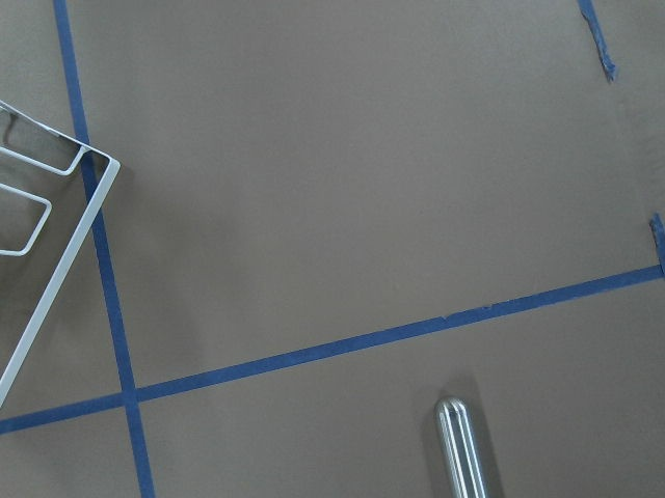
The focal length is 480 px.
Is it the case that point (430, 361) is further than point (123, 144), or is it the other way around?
point (123, 144)

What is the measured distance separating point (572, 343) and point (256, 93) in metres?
0.30

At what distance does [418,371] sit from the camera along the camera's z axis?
1.136ft

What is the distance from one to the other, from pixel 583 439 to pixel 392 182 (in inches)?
8.95

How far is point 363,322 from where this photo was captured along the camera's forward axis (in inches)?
13.83

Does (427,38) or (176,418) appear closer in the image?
(176,418)

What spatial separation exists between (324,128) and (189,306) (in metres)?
0.17

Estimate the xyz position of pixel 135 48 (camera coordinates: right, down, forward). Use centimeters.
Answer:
(-15.5, -16.0, 37.9)

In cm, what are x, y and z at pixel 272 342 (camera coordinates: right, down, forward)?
(-4.4, 6.6, 35.2)

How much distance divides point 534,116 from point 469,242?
10.8 cm

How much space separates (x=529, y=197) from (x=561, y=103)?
0.254ft

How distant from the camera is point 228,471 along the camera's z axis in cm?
34.3

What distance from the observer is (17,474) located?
0.35 metres

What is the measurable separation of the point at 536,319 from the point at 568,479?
11.3cm

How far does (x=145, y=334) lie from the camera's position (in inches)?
13.99

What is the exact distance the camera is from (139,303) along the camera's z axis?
1.174 feet

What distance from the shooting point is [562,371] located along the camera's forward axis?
343 millimetres

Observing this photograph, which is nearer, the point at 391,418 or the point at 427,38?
the point at 391,418

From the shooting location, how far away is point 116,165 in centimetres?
36.5

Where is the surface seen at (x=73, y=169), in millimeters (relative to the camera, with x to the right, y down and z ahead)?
(-195, -62, 361)

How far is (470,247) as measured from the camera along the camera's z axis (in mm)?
354
